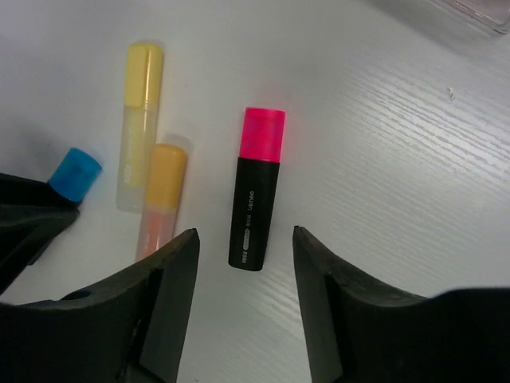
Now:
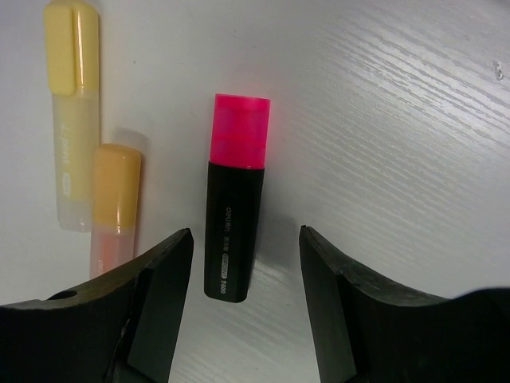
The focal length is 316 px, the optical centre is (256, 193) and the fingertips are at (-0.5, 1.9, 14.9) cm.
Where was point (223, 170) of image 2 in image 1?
[248, 162]
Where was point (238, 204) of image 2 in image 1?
[259, 189]
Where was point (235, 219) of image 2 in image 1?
[256, 200]
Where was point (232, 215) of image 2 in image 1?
[254, 197]
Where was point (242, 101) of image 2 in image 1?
[265, 112]
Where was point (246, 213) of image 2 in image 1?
[265, 196]
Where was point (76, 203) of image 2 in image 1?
[132, 188]
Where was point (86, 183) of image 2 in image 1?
[142, 174]
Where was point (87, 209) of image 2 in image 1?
[140, 194]
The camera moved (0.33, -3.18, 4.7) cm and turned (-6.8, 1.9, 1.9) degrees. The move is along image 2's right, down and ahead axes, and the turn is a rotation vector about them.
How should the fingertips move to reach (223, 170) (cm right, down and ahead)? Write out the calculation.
In image 1: (248, 162)
Lens distortion: small
Corrected for the turn = (248, 162) rotated by (6.8, -1.9, -1.9) degrees = (236, 124)
Shift in y = 124 − 170 = -46 px
Pixels from centre = 124 − 193 = -69 px
Depth = (focal length × move down − pixels from centre × move ahead) / shift = (316 × (-3.18) − (-69) × 4.7) / (-46) = (-1004.88 − (-324.3)) / (-46) = -680.58 / (-46) = 14.8 cm
Right of the camera = (x − centre x) × depth / focal length = (223 − 256) × 14.8 / 316 = -1.5 cm
Down from the camera = (y − centre y) × depth / focal length = (170 − 193) × 14.8 / 316 = -1.1 cm
Offset = (right, down, depth) − fingertips = (-1.5, -1.1, 14.8) − (-0.5, 1.9, 14.9) = (-1.0, -3.0, -0.1) cm
Between the fingers? no
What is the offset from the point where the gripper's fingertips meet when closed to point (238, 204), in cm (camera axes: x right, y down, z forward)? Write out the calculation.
In image 1: (259, 189)
Lens distortion: small
Corrected for the turn = (259, 189) rotated by (6.8, -1.9, -1.9) degrees = (248, 151)
Shift in y = 151 − 204 = -53 px
Pixels from centre = 151 − 193 = -42 px
Depth = (focal length × move down − pixels from centre × move ahead) / shift = (316 × (-3.18) − (-42) × 4.7) / (-53) = (-1004.88 − (-197.4)) / (-53) = -807.48 / (-53) = 15.2 cm
Right of the camera = (x − centre x) × depth / focal length = (238 − 256) × 15.2 / 316 = -0.9 cm
Down from the camera = (y − centre y) × depth / focal length = (204 − 193) × 15.2 / 316 = 0.5 cm
Offset = (right, down, depth) − fingertips = (-0.9, 0.5, 15.2) − (-0.5, 1.9, 14.9) = (-0.4, -1.4, 0.3) cm
Between the fingers? maybe
